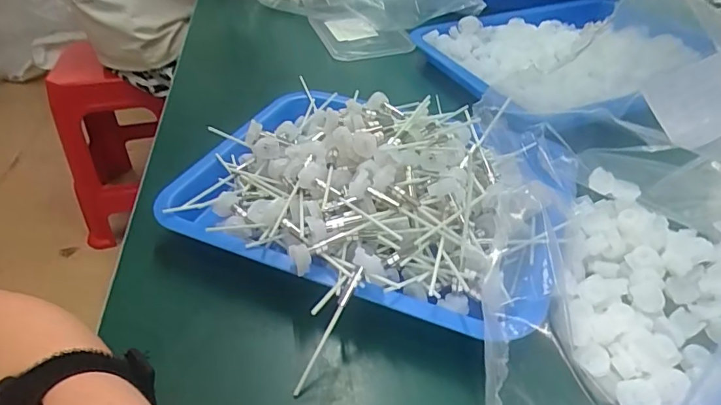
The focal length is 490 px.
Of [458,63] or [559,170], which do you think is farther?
[458,63]

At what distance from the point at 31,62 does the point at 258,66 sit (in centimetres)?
166.7

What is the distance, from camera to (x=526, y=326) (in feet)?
0.897

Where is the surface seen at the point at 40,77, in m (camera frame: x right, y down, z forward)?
(-1.346, -0.526, 2.064)

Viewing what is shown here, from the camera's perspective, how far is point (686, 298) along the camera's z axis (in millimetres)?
311

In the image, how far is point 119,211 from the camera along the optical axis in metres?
1.320

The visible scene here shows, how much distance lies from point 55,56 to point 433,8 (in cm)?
198.4

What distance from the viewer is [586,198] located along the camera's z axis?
369mm

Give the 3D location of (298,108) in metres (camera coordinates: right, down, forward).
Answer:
(-0.063, -0.095, 0.497)

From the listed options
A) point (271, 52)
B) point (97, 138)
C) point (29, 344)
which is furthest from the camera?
point (97, 138)

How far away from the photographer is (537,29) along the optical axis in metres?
0.597

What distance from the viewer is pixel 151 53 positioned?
3.569 ft

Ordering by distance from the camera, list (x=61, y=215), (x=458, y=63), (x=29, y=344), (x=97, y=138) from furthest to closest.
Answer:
(x=61, y=215) > (x=97, y=138) > (x=458, y=63) > (x=29, y=344)

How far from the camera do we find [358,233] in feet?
1.052

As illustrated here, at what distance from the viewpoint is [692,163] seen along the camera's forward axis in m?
0.357

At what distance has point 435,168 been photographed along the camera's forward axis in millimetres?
343

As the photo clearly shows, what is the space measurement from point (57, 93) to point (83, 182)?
0.225 metres

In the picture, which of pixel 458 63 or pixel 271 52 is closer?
pixel 458 63

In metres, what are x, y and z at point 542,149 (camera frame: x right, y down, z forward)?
(0.135, -0.039, 0.363)

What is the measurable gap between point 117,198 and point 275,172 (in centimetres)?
110.9

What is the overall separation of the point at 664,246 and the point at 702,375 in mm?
93

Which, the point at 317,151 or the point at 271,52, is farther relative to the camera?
the point at 271,52

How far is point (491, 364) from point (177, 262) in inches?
9.13
